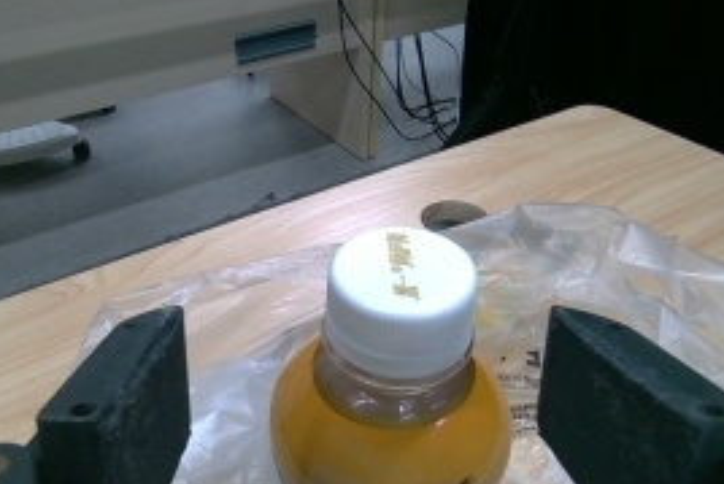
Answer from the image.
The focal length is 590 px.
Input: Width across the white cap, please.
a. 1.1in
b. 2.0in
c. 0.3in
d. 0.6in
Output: a
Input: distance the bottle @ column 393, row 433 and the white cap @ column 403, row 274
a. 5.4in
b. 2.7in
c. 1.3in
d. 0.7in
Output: c
